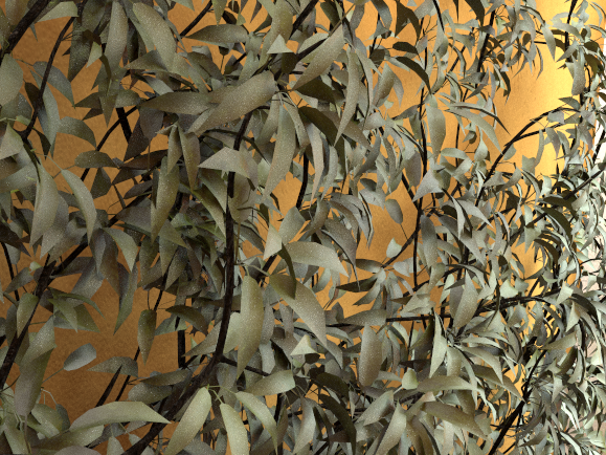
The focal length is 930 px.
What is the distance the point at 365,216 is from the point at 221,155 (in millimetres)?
818

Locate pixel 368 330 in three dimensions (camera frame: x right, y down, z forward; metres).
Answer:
(0.07, 0.11, 1.02)

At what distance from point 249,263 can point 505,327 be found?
0.41 m

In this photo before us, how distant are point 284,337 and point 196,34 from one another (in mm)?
366

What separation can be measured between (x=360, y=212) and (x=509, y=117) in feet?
4.30

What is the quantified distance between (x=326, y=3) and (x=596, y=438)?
4.30 feet

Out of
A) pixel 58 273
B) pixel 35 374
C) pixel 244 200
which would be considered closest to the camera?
pixel 35 374

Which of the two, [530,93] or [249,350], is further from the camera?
[530,93]

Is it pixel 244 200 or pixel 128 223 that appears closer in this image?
pixel 244 200

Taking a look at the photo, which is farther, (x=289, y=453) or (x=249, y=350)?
(x=289, y=453)

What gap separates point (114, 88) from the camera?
1019mm

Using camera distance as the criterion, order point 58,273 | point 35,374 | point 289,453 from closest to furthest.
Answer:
point 35,374 → point 58,273 → point 289,453

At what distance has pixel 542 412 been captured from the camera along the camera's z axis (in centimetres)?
138

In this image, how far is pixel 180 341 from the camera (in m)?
1.33

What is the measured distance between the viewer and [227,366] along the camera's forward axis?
1.10 m

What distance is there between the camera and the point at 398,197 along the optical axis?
1942 millimetres

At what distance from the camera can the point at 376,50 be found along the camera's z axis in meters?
1.48

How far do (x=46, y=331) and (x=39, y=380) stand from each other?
22cm

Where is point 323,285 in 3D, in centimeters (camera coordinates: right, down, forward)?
(3, 9, 145)

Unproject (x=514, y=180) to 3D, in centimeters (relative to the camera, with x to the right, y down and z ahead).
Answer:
(30, -6, 131)

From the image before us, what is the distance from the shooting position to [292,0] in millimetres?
1197

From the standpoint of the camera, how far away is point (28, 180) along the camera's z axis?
885 mm

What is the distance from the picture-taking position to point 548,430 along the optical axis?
57.9 inches
